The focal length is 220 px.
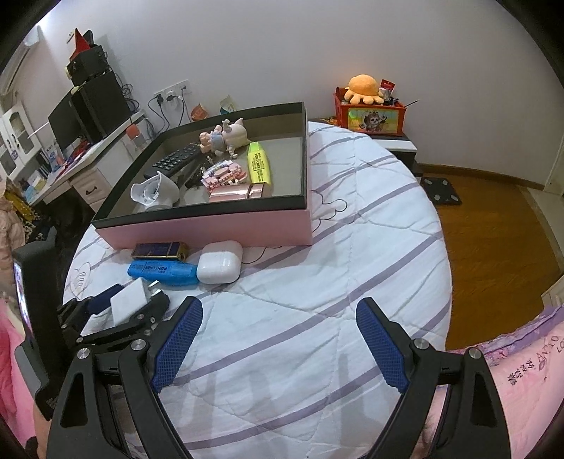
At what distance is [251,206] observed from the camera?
0.553 ft

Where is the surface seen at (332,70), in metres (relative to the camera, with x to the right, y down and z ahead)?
(0.275, -0.864, 0.818)

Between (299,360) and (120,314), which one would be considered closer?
(299,360)

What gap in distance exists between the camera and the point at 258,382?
13.3cm

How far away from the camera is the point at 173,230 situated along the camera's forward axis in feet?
0.657

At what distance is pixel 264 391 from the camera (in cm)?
12.8

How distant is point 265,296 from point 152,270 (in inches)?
4.91

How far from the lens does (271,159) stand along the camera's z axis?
292mm

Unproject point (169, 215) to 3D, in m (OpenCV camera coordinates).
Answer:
(-0.101, -0.025, 0.185)

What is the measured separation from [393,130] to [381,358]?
1.083 m

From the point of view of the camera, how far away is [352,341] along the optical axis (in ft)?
0.461

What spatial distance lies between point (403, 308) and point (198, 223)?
18.9cm

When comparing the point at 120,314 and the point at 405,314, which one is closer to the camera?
the point at 405,314

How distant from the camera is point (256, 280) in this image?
18.6 cm

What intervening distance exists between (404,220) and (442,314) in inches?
3.99

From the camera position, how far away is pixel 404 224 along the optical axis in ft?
0.625

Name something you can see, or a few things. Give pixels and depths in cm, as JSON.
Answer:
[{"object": "orange toy box", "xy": [370, 109], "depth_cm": 77.4}, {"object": "remote", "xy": [175, 161], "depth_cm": 28.0}]

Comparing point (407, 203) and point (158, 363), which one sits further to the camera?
point (407, 203)
